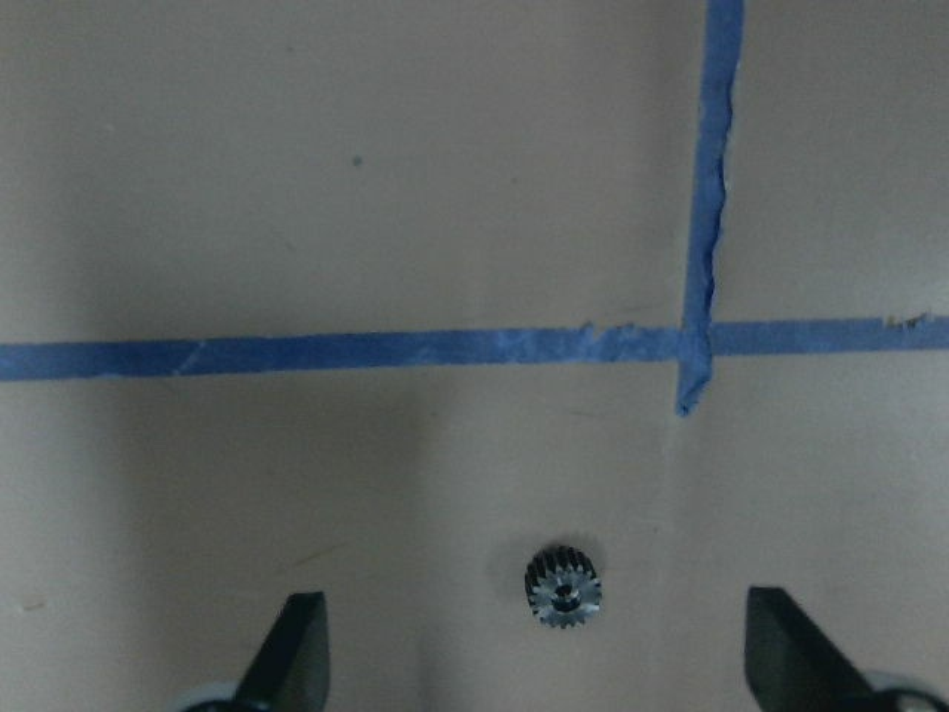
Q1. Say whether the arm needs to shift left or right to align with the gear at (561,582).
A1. right

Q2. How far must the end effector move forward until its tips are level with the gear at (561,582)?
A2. roughly 1.7 inches

